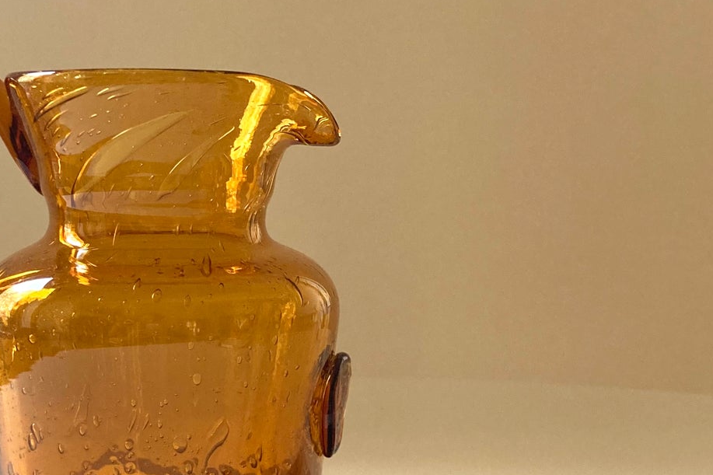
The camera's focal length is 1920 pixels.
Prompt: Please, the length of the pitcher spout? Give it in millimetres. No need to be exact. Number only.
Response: 93

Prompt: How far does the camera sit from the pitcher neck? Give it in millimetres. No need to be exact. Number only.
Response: 578

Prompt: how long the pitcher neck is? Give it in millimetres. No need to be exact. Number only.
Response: 64

